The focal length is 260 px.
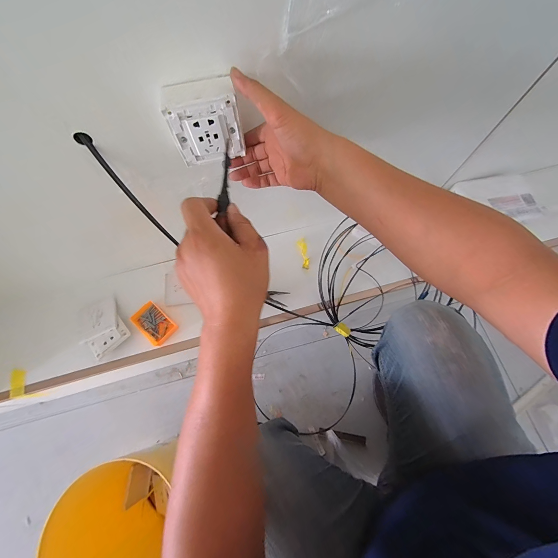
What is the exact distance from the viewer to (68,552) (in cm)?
42.9

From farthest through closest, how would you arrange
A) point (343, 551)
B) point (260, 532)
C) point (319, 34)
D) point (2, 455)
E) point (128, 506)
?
1. point (2, 455)
2. point (128, 506)
3. point (343, 551)
4. point (319, 34)
5. point (260, 532)

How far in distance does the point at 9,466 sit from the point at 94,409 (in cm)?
23.7

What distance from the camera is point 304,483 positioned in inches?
13.24

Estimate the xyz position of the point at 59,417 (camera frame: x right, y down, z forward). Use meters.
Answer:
(-0.619, 0.390, 0.728)

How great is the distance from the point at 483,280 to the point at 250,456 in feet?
0.940

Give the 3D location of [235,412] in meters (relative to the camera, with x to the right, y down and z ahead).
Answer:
(-0.040, 0.122, 0.236)

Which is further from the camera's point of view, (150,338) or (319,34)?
(150,338)

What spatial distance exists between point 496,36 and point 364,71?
44.6 cm

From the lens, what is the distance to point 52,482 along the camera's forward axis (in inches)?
26.64

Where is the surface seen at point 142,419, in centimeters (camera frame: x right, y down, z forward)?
(-38.2, 39.6, 72.5)

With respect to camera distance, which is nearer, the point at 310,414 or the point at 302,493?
the point at 302,493

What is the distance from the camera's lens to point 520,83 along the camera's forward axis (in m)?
0.543

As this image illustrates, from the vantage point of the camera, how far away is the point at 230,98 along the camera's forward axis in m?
0.285

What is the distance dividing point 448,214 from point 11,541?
1.142 meters

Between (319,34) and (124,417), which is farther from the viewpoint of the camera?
(124,417)

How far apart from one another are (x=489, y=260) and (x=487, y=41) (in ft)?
2.007

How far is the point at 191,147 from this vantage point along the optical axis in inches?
12.97

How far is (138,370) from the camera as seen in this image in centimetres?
74.5

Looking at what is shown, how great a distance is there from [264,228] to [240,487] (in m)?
0.516

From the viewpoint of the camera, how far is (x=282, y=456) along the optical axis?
13.39 inches

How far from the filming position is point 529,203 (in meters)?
0.607

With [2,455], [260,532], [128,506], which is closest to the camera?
[260,532]
